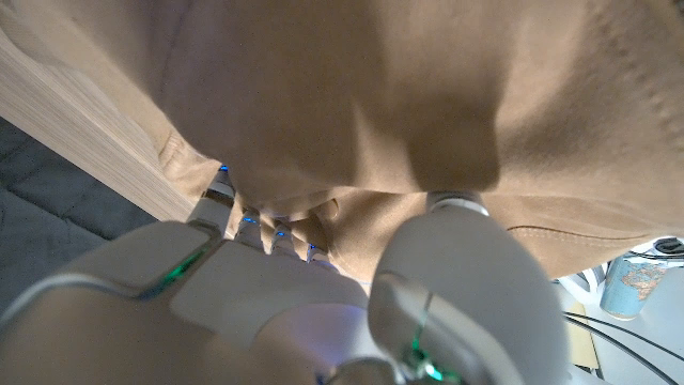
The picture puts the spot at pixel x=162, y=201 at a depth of 18.1 inches.
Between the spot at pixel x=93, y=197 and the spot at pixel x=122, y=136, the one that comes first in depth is the spot at pixel x=122, y=136.
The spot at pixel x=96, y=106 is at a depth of 10.9 inches.
